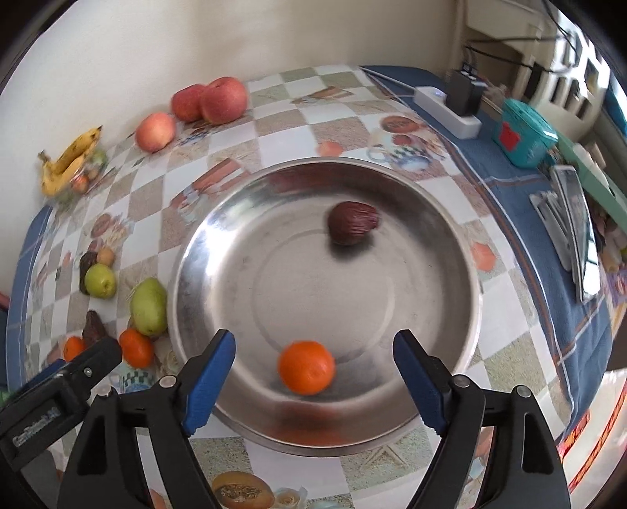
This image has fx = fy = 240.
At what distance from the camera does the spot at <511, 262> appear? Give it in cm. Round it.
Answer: 18 centimetres.
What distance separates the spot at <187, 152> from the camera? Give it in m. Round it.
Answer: 0.28 metres.
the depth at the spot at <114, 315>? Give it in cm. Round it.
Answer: 20 centimetres.
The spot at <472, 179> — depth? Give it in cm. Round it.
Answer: 22 centimetres.
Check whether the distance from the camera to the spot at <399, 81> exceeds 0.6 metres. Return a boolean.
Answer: False
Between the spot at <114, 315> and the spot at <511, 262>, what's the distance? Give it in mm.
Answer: 421 millimetres.
